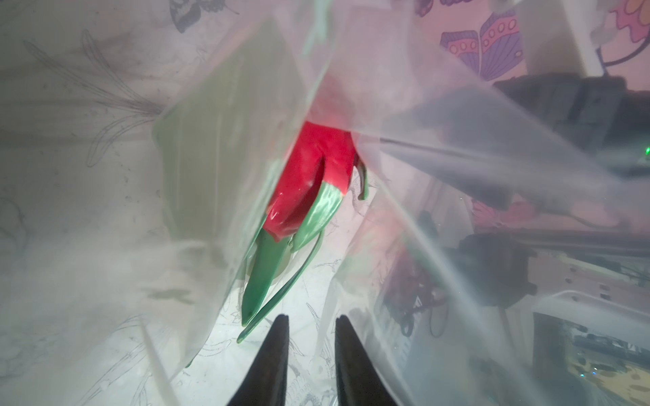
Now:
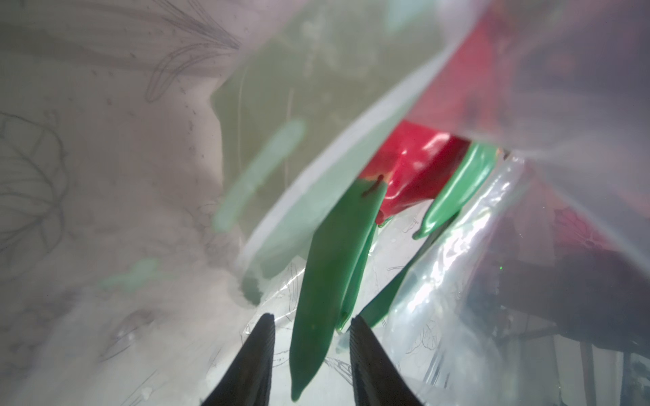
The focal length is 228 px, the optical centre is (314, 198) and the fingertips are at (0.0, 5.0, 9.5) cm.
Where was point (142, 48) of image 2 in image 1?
[80, 127]
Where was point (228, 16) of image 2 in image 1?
[152, 90]
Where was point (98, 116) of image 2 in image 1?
[47, 184]
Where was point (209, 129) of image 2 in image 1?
[142, 180]
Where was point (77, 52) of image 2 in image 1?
[27, 139]
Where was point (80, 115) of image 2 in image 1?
[32, 186]
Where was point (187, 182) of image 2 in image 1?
[125, 223]
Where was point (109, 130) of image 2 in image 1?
[57, 193]
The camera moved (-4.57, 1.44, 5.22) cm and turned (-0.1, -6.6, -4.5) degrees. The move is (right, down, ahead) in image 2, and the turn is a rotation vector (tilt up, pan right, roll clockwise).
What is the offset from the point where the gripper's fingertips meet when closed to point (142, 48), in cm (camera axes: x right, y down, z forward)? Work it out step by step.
Same point in image 1: (80, 127)
Lens distortion: small
With the camera's turn undone = (80, 127) rotated by (0.1, 6.6, 4.5) degrees = (134, 118)
Parallax in y = 118 - 48 = 70 px
Pixels from centre = 118 - 198 = -80 px
Depth = (focal length * move down - pixels from centre * move ahead) / parallax = (228 * 1.44 - (-80) * 5.22) / 70 = (328.32 - (-417.6)) / 70 = 745.92 / 70 = 10.7 cm
Right of the camera: about -8.1 cm
Down from the camera: about -6.6 cm
Offset = (right, down, depth) - fingertips = (-8.1, -6.6, 10.7) - (0.0, 5.0, 9.5) = (-8.1, -11.6, 1.2) cm
If I closed now, would that point be between the fingertips? no
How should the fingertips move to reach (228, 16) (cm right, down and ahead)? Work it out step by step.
Same point in image 1: (152, 90)
Lens distortion: small
With the camera's turn undone = (152, 90) rotated by (0.1, 6.6, 4.5) degrees = (197, 86)
Parallax in y = 86 - 16 = 70 px
Pixels from centre = 86 - 198 = -112 px
Depth = (focal length * move down - pixels from centre * move ahead) / parallax = (228 * 1.44 - (-112) * 5.22) / 70 = (328.32 - (-584.64)) / 70 = 912.96 / 70 = 13.0 cm
Right of the camera: about -4.9 cm
Down from the camera: about -9.8 cm
Offset = (right, down, depth) - fingertips = (-4.9, -9.8, 13.0) - (0.0, 5.0, 9.5) = (-4.9, -14.8, 3.5) cm
If I closed now, would that point be between the fingertips? no
